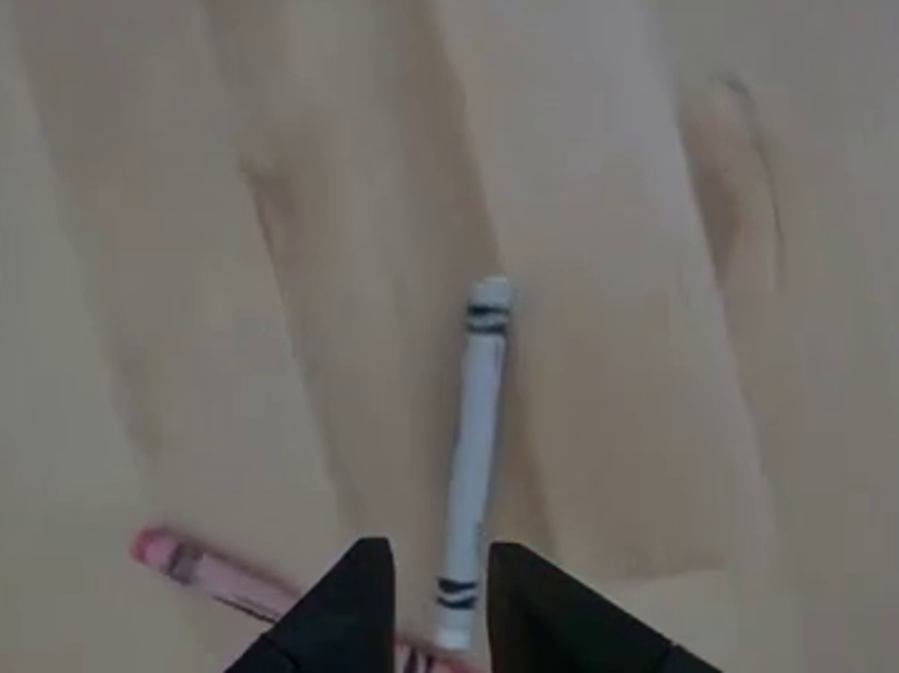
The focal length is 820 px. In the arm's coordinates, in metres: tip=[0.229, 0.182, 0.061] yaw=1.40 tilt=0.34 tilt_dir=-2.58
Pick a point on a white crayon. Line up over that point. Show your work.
White crayon: pixel (469, 449)
Where the gripper would land: (493, 477)
Offset right in the picture ≈ -0.005 m
Offset up in the picture ≈ 0.006 m
Picture right, in the arm's axes = (cos(yaw), sin(yaw)) = (cos(1.40), sin(1.40)) = (0.170, 0.985)
Picture up, in the arm's axes = (-sin(yaw), cos(yaw)) = (-0.985, 0.170)
Move = offset right · picture right + offset up · picture up = -0.005 · (0.170, 0.985) + 0.006 · (-0.985, 0.170) = (-0.007, -0.004) m
New position = tip + move = (0.229, 0.182) + (-0.007, -0.004) = (0.222, 0.178) m
Distance to move = √((-0.007)² + (-0.004)²) = 0.008 m
Already lined up (within 0.02 m)? 0.008 < 0.02, so yes
